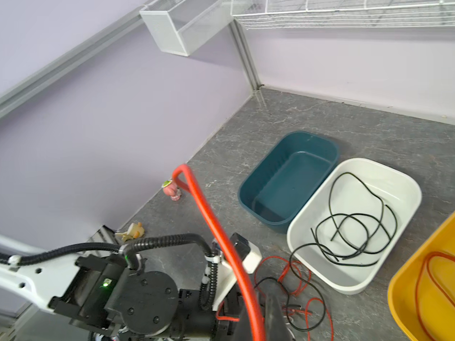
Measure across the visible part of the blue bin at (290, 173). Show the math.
Real size ≈ 24.5 cm
Opposite edges: (256, 218), (317, 135)
Size in the image = √((317 - 256)² + (218 - 135)²) = 103 px
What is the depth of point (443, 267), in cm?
40.2
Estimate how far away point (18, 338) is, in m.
0.60
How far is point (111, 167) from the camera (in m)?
0.71
